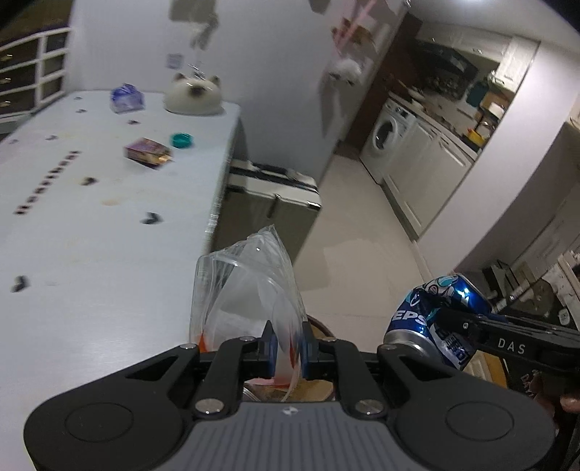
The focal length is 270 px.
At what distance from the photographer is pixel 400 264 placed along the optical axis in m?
1.766

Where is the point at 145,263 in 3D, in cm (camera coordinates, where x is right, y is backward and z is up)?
(-18.2, -30.8, 0.3)

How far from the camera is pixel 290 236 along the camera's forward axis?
1.000 m

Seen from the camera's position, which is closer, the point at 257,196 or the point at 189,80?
the point at 189,80

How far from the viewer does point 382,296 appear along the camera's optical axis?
1499 millimetres

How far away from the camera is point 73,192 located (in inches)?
13.23

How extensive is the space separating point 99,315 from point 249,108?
84.4cm

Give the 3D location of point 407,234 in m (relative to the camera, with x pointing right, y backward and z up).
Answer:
(0.958, -2.063, 0.250)

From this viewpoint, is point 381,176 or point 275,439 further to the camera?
point 381,176

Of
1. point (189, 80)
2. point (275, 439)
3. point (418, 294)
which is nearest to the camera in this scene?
point (275, 439)

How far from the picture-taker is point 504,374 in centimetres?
101.5

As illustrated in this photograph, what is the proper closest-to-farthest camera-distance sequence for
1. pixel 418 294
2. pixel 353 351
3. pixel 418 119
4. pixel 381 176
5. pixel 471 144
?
pixel 353 351 < pixel 418 294 < pixel 471 144 < pixel 418 119 < pixel 381 176

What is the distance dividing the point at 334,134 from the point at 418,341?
921 mm

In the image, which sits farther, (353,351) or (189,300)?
(189,300)

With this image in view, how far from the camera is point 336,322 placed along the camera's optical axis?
50.23 inches

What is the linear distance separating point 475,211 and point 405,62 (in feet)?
6.808

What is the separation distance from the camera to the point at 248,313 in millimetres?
144

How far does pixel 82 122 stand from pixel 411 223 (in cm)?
216.1

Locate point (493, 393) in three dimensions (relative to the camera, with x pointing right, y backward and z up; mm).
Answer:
(57, -53, -36)

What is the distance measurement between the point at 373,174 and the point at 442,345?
270.8cm

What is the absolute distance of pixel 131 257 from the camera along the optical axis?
305 mm

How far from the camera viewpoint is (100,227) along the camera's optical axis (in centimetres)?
31.6

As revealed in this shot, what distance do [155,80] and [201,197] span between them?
67.4 cm
